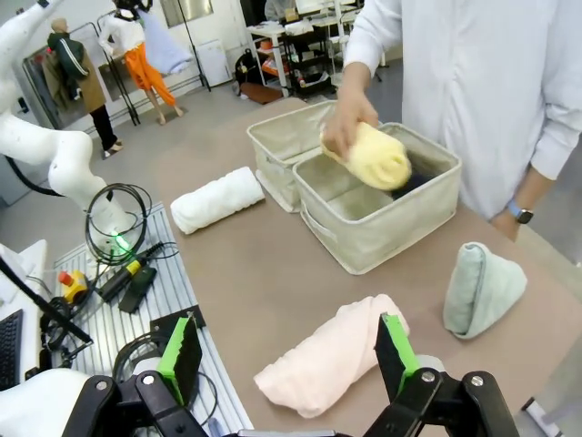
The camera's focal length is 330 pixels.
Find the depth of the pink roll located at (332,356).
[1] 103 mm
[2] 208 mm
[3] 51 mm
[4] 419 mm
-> 4
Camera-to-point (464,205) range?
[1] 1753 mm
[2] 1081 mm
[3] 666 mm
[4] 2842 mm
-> 3
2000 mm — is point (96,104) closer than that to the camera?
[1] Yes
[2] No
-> 2
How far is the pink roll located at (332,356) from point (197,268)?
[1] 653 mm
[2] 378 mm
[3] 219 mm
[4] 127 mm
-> 2
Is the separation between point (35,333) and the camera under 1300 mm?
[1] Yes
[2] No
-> 1
